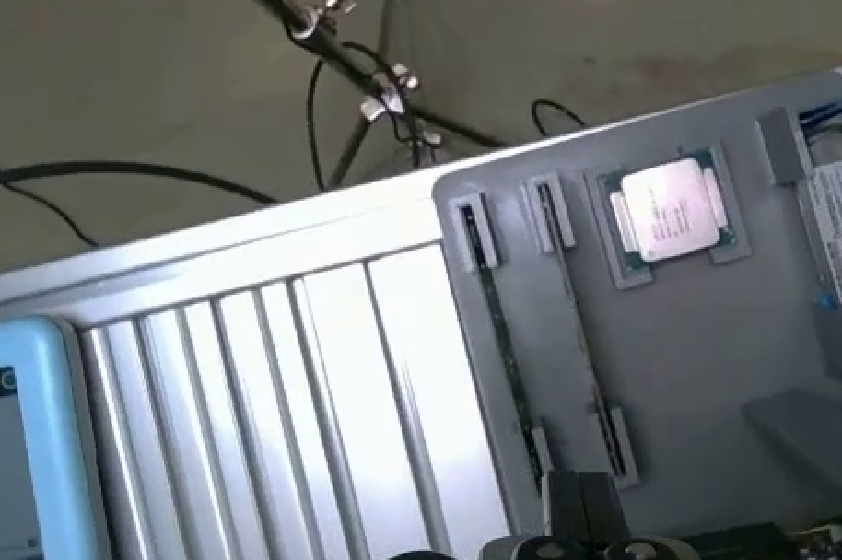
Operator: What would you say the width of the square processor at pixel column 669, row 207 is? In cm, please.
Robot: ~5 centimeters
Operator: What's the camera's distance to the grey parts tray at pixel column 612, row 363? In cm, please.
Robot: ~35 centimeters
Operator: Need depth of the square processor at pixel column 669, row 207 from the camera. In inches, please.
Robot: ~13 inches
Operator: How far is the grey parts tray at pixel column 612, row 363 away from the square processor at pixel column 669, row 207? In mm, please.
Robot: ~79 millimeters
